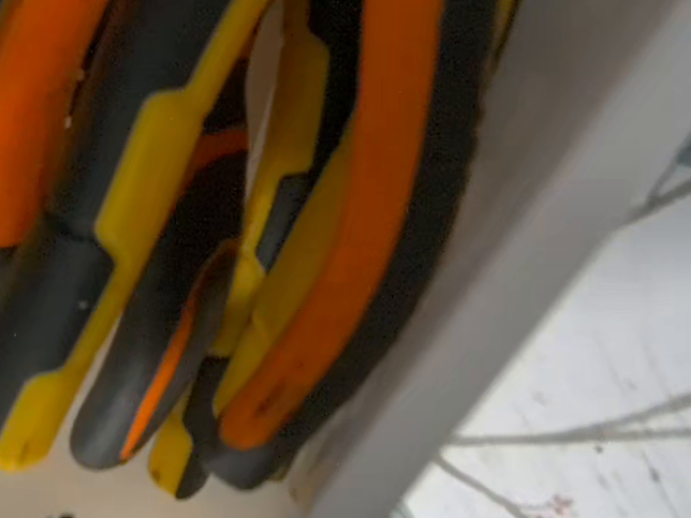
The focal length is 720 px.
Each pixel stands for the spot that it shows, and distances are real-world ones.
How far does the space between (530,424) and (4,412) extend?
0.086 m

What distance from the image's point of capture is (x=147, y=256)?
0.094 m

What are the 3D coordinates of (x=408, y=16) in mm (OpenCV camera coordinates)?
(6, -22, 70)

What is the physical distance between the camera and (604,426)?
129mm

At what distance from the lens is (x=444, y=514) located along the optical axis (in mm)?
144

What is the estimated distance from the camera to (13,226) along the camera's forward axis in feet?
0.294

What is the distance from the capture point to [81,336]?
0.281 ft

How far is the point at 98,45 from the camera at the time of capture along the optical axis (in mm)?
80

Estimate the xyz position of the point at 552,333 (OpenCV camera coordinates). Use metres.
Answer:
(0.032, 0.010, 0.128)

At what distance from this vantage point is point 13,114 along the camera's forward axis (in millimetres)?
82

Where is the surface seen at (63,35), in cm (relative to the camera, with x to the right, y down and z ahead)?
(-3.4, -2.5, 7.9)

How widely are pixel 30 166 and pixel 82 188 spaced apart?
12 millimetres

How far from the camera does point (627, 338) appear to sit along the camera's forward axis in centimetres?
12.4

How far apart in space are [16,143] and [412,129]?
0.160 ft

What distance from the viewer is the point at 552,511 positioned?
137mm
